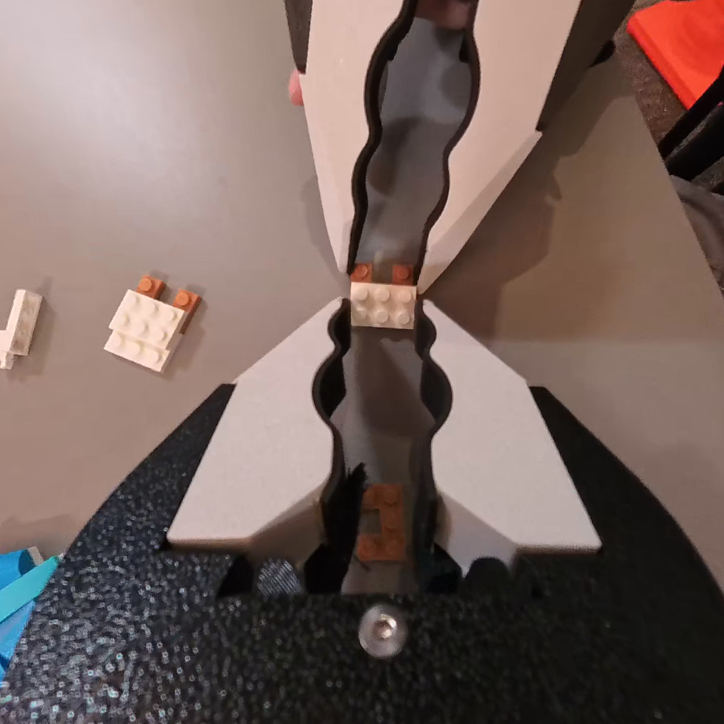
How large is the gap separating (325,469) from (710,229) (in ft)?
0.938

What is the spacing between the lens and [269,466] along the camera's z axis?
3.03 inches

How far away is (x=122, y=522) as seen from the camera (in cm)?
6.8

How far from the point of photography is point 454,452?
0.257 feet

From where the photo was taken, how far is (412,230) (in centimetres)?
16.3

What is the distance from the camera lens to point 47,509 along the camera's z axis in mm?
153

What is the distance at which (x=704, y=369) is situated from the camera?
144 mm

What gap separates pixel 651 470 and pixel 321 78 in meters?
0.167

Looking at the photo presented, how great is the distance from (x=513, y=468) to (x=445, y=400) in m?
0.023

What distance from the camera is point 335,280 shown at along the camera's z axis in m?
0.161

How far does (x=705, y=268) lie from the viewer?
0.494 ft

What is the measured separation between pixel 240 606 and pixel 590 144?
19.8 cm

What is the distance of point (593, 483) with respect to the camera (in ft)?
0.235

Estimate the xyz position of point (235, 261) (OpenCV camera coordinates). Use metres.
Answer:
(-0.050, -0.041, 0.165)

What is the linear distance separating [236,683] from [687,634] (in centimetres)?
5.6

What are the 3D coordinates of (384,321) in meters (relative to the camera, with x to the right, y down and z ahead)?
(0.009, -0.016, 0.150)

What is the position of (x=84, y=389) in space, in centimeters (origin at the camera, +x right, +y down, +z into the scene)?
(-10.4, 1.0, 16.0)

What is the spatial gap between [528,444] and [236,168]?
16.0cm
